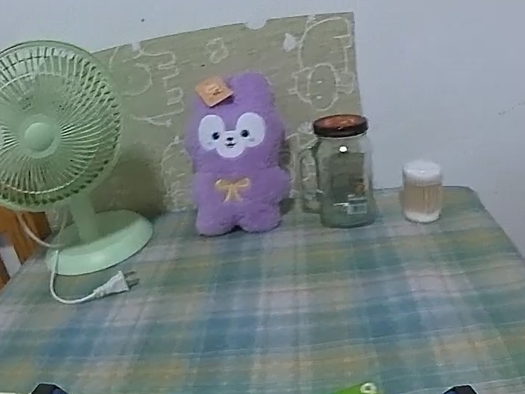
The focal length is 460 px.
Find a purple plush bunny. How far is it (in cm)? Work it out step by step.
Pixel: (234, 140)
Edges: (191, 159), (280, 148)
Apparent size = sqrt((280 - 191)^2 + (159 - 148)^2) = 90 px
Physical size: about 12.3 cm
Distance = focal length * physical size / apparent size = 460 * 12.3 / 90 = 62.9 cm
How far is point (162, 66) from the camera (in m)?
0.63
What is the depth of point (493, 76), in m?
0.59
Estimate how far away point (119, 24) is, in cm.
59.5
